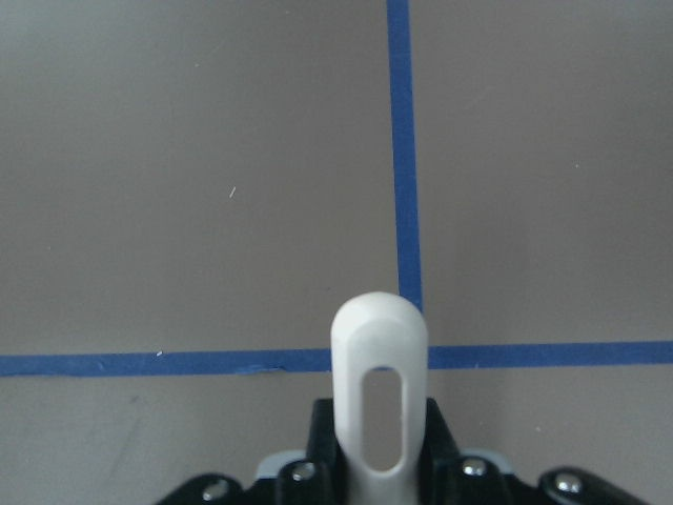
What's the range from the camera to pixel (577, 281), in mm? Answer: 212 millimetres
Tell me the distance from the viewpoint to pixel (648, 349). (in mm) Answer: 210 millimetres
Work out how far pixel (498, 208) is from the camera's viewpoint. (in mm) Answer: 214 millimetres
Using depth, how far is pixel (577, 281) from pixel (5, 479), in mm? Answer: 263 millimetres
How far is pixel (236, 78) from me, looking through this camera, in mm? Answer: 219 millimetres
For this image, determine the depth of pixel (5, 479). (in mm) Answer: 210 millimetres
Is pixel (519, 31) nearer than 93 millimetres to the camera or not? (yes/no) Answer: No
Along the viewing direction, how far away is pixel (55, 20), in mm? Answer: 222 millimetres
